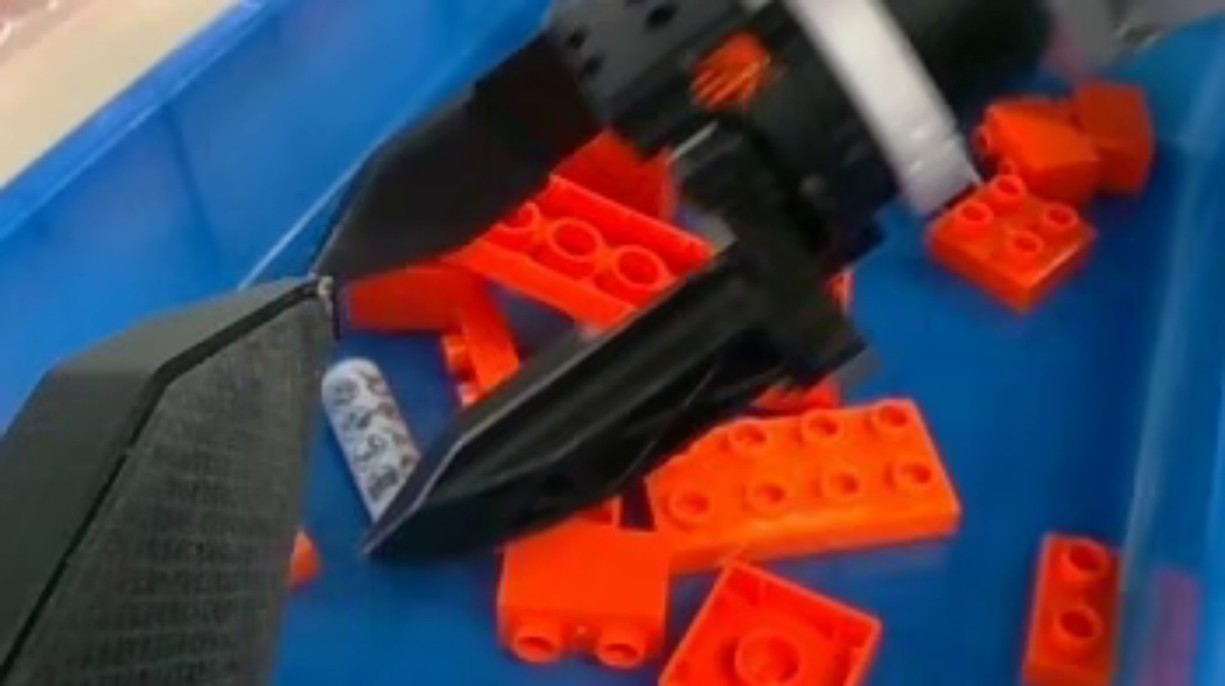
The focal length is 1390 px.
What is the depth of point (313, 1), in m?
0.315
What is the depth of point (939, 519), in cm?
25.7
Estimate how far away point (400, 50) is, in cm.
35.6
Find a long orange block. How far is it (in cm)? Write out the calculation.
Pixel: (768, 488)
Opposite edges: (653, 503), (941, 464)
Size in the image = √((941 - 653)² + (503 - 464)²) = 291 px
Actual size ≈ 5.5 cm
Depth = focal length · actual size / size in the image = 1390 · 5.5 / 291 = 26.3 cm
